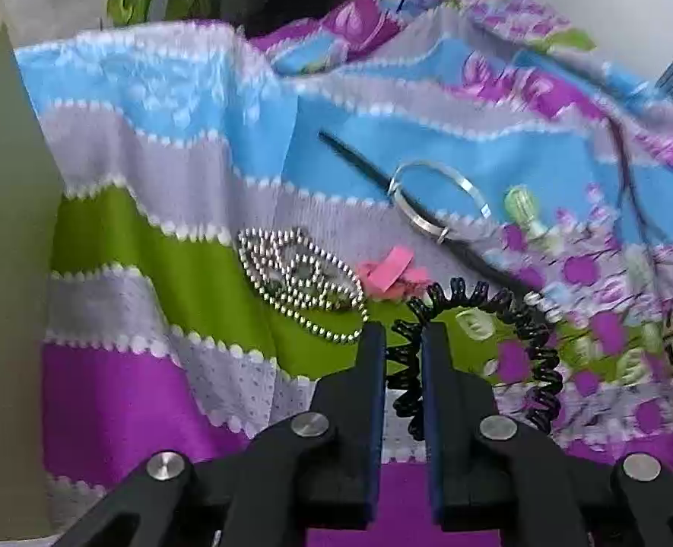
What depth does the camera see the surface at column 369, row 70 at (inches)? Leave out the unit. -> 17.7
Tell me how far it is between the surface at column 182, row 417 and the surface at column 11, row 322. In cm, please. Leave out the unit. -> 7.8
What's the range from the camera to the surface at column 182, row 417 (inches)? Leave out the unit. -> 6.4
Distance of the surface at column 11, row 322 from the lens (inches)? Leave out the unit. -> 5.9
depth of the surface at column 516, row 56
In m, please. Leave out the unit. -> 0.418
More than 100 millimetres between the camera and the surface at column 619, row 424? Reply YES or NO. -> YES
